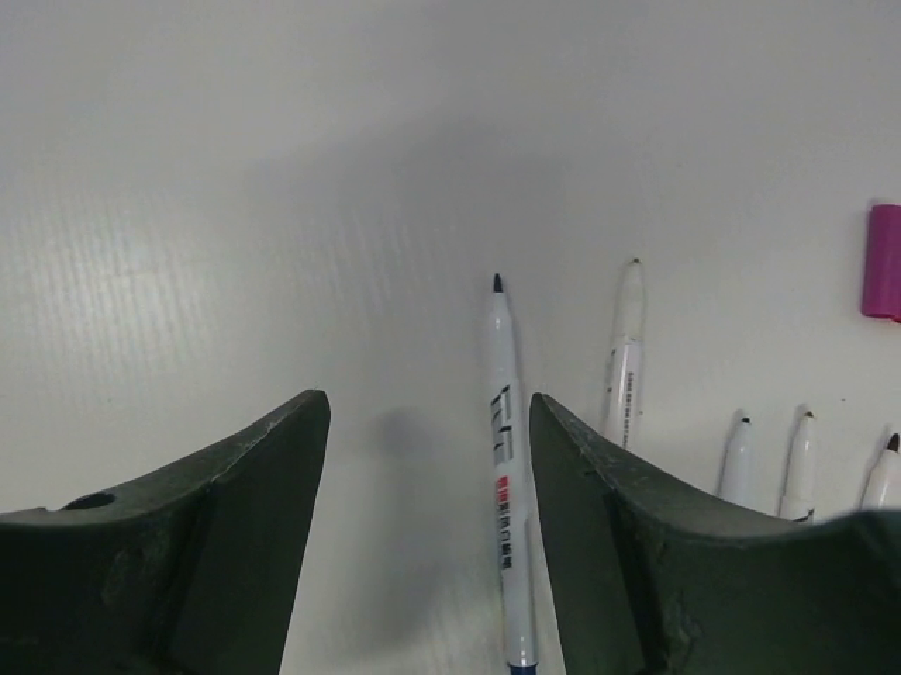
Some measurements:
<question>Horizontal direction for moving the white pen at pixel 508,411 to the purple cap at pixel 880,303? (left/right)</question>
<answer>Right.</answer>
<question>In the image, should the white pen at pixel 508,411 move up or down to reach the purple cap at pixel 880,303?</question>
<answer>Up.</answer>
